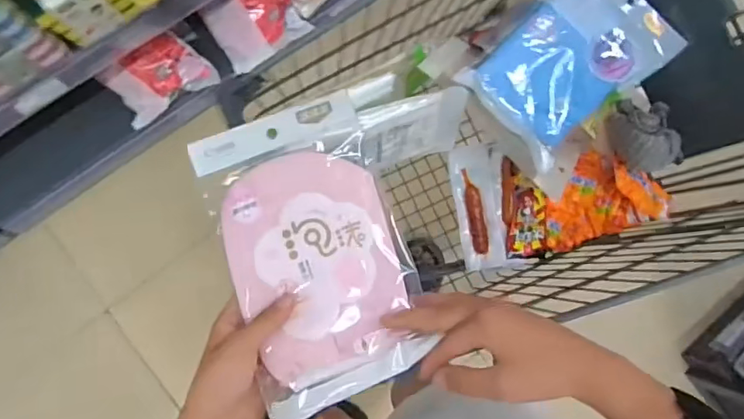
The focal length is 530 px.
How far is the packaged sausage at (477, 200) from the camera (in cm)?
82.6
